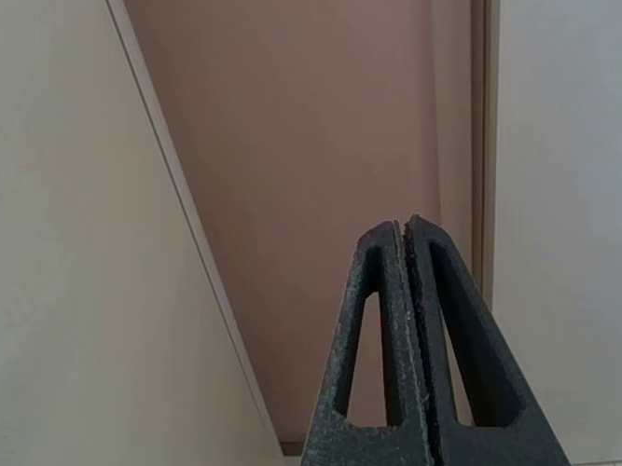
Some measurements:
Operator: how far away is point 170,440 from the camera in this shot
(in inches) Round it.
Robot: 19
Operator: Estimate the camera's range to point 52,36. (in inches) Round it.
Robot: 16
Operator: How far is point 111,356 from where the picture was taken (inches)? Round it.
Robot: 17
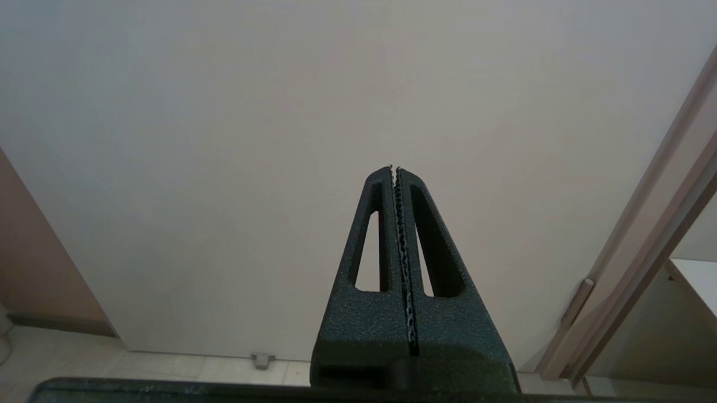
Operator: how far away is point 455,183 from the camera in this shot
(in inches) Round it.
Robot: 17
Operator: Estimate the camera's range to point 539,96. (in inches) Round it.
Robot: 14
Operator: How far is point 330,240 from where the picture was taken (inches)? Round it.
Robot: 21
